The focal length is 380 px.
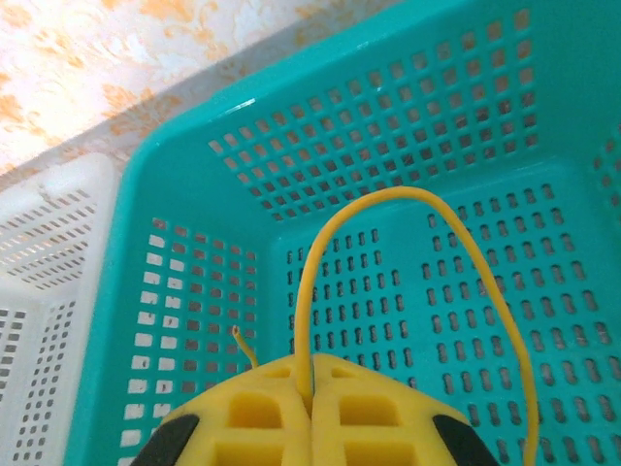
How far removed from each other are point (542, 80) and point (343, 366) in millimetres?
167

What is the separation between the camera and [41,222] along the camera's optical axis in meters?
0.29

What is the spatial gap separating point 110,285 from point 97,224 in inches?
1.72

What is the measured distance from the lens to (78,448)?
0.15 m

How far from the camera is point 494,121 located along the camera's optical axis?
0.637 ft

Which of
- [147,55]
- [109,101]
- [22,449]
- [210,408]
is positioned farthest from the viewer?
[22,449]

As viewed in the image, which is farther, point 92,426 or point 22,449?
point 22,449

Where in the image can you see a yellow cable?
(373,196)

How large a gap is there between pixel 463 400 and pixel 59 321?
1.173 feet

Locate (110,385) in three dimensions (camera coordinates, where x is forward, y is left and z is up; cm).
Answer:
(16.5, 9.0, -6.9)

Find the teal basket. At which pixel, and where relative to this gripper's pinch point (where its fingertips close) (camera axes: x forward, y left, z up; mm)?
(194, 127), offset (109, 65, 90)

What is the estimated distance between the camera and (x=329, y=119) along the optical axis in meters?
0.20

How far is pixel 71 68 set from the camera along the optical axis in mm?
212

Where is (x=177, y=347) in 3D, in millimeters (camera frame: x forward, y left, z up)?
(195, 71, -61)

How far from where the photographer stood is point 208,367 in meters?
0.21

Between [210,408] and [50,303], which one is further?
[50,303]

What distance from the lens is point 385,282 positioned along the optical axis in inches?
8.92

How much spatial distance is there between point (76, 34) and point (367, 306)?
215mm

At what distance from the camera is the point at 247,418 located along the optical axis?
7.2 cm
